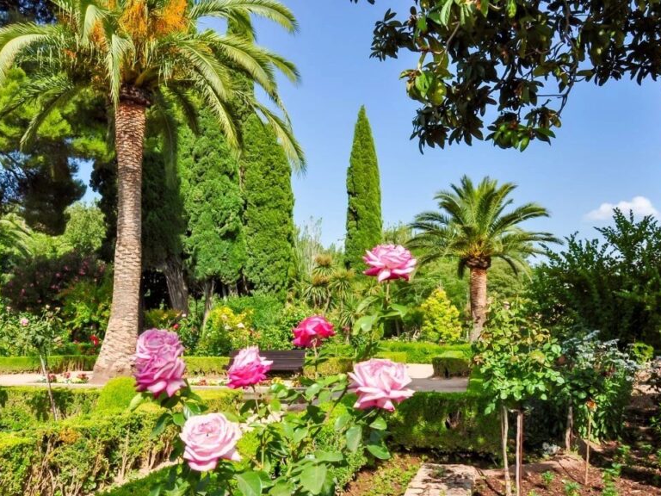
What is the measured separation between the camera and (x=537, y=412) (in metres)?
6.70

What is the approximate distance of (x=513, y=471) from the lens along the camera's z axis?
5653 mm

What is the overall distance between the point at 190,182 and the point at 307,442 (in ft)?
66.8

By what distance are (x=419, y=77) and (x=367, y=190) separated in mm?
22733

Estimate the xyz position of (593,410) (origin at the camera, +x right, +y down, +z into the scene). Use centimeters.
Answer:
(237, 147, 575)

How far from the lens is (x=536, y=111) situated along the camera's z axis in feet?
17.0

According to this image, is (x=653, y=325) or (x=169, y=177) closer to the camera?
(x=653, y=325)

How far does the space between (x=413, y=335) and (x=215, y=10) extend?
57.7ft

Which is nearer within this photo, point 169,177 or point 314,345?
point 314,345

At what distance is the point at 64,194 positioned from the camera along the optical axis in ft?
58.3

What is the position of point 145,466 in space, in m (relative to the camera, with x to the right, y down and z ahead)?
(-1.88, 2.21, 6.12)

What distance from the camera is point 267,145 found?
23.6 meters

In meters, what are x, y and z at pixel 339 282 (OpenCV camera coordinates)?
(0.31, 1.27, 22.56)

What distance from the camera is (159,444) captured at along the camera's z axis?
20.1 ft

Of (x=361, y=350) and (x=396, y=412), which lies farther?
(x=396, y=412)

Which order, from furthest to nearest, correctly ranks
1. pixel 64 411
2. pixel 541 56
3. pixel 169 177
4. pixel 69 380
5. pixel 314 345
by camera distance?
pixel 169 177 → pixel 69 380 → pixel 64 411 → pixel 541 56 → pixel 314 345

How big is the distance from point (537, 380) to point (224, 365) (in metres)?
10.5

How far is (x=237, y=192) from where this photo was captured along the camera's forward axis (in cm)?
2222

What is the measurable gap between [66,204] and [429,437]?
14621 mm

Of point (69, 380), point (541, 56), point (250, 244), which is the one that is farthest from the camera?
point (250, 244)

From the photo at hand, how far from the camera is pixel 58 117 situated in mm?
14356

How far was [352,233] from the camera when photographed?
2630 centimetres

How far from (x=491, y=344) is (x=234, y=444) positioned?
386 cm
